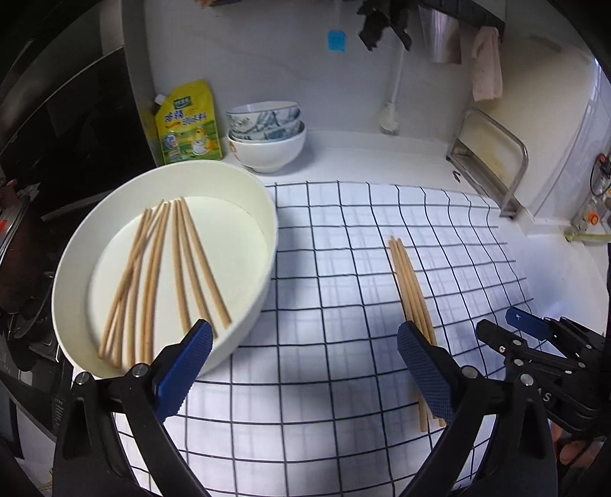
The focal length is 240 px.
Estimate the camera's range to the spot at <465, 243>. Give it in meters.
0.306
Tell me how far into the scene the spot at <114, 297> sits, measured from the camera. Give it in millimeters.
204
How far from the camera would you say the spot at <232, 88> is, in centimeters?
34.3
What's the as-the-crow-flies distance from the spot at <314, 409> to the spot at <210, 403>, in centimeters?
9.7
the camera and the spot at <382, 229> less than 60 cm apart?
yes
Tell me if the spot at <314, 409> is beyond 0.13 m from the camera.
yes
